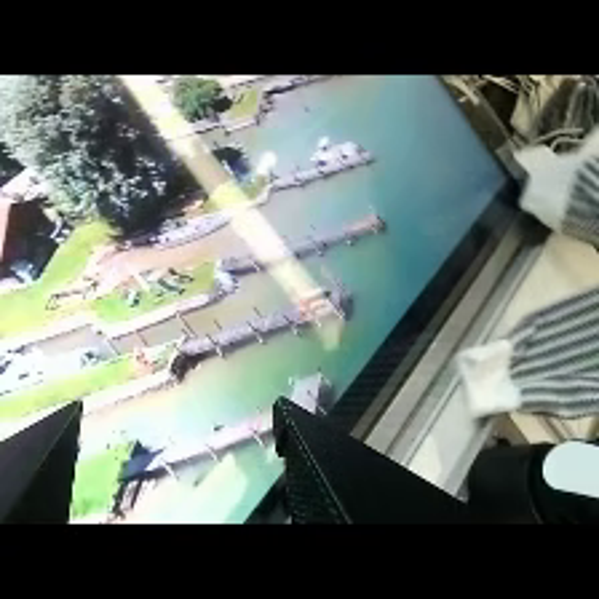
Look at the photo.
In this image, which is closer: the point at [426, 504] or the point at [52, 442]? The point at [426, 504].
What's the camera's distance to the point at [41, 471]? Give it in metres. About 0.125 meters.
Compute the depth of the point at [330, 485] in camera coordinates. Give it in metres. About 0.120 meters.
